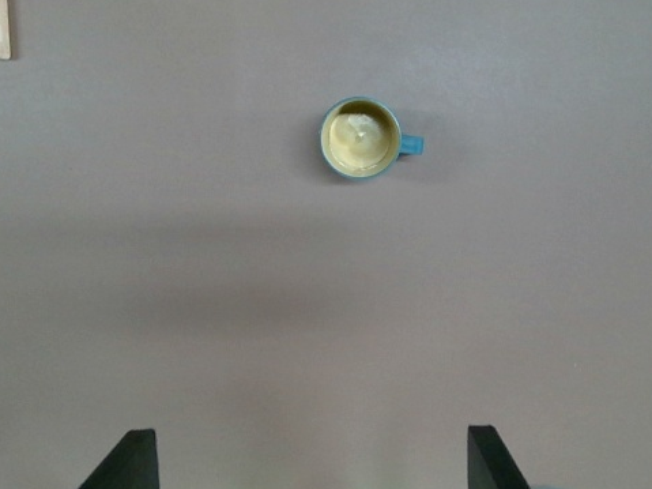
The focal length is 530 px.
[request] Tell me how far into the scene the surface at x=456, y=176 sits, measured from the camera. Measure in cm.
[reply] approximately 61.8cm
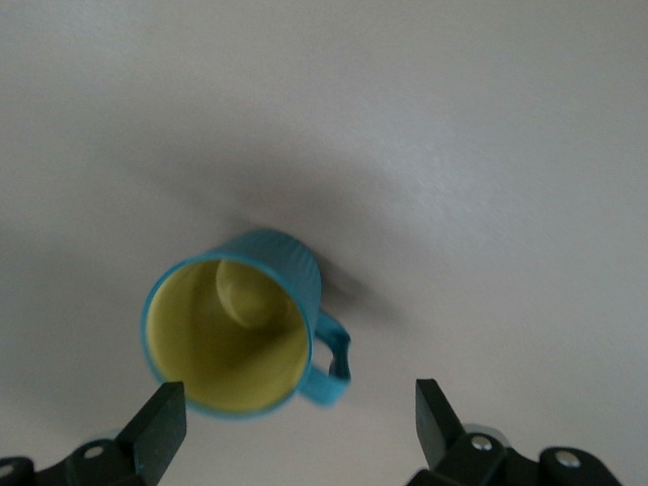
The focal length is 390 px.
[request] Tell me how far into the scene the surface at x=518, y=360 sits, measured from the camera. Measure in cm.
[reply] approximately 27.5cm
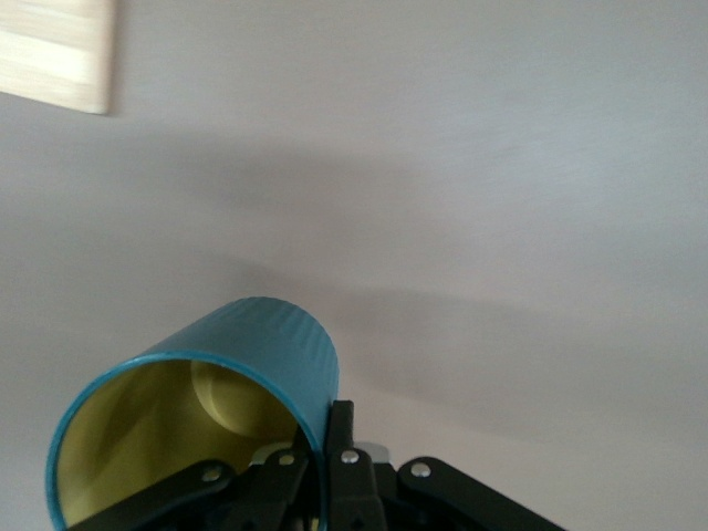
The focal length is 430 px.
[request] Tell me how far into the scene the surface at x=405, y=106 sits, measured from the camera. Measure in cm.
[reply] approximately 26.6cm
